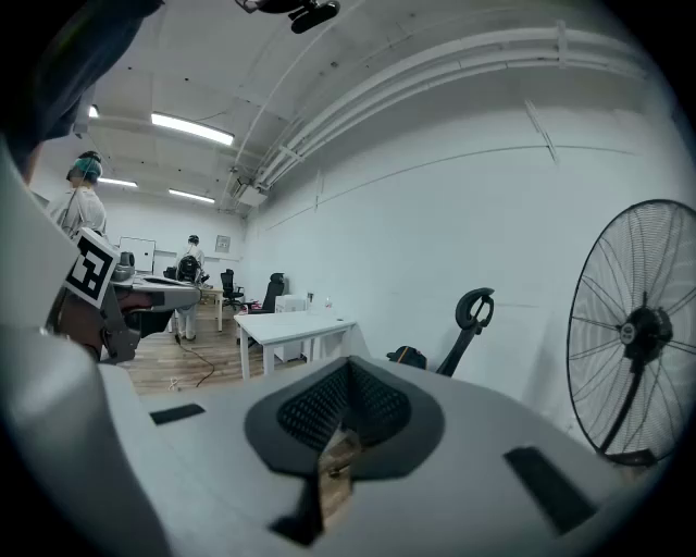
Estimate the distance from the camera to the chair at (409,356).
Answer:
~0.95 m
